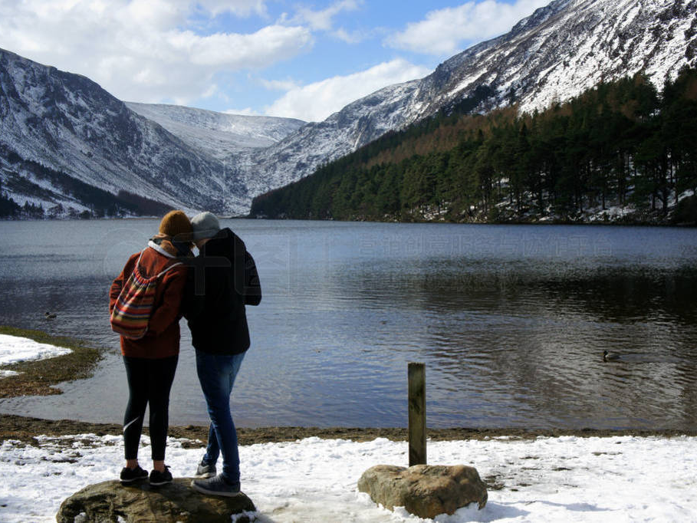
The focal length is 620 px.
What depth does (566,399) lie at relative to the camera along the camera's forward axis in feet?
54.3

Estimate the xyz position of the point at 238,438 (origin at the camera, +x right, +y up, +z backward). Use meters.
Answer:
(-2.33, -3.76, -13.13)

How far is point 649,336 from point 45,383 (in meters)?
21.7

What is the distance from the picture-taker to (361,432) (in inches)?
538

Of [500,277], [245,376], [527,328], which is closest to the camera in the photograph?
[245,376]

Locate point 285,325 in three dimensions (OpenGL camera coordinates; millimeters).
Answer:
(-2905, -2962, -28552)

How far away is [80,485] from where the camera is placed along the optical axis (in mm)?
8565

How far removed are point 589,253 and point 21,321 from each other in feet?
156

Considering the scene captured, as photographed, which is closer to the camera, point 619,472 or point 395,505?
point 395,505

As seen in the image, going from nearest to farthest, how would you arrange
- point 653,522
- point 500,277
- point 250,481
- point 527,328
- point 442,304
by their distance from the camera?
point 653,522 → point 250,481 → point 527,328 → point 442,304 → point 500,277

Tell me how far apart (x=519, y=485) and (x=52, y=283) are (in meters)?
44.5

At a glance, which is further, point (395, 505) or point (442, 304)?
point (442, 304)

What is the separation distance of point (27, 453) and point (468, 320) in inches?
851

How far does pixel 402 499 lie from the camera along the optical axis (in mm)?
7640

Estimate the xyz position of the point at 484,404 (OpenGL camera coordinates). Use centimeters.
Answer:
(358, -375, -1616)

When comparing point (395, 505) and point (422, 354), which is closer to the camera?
point (395, 505)

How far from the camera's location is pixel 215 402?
732cm

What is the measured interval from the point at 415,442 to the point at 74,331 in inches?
896

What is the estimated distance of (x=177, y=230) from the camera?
708 cm

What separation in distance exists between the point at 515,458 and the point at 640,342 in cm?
1512

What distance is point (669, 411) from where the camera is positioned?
15.1m

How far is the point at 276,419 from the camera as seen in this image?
1540 centimetres

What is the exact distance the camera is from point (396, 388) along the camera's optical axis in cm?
1779
